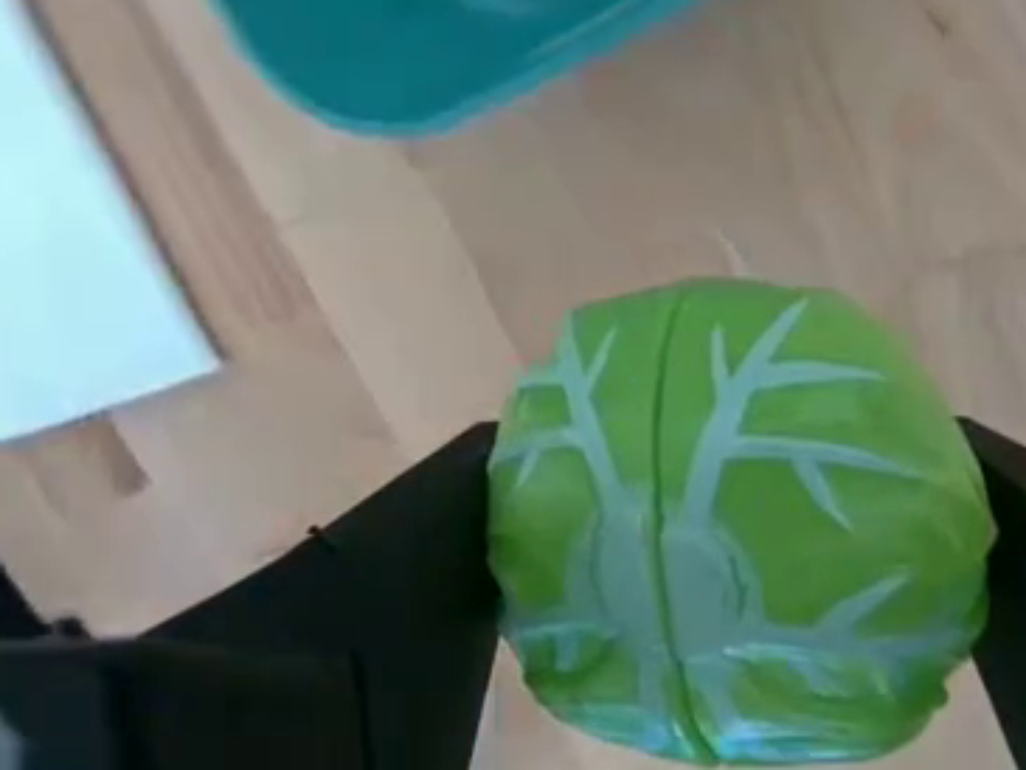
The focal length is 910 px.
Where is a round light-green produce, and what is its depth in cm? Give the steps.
Location: (746, 521)
Endpoints: (490, 522), (990, 522)
Apparent size = 990 - 490 = 500 px
Real size ≈ 4.4 cm
Depth = focal length * real size / apparent size = 910 * 4.4 / 500 = 8.0 cm
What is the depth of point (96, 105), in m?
0.23
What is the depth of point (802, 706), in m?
0.08
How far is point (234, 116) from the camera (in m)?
0.22
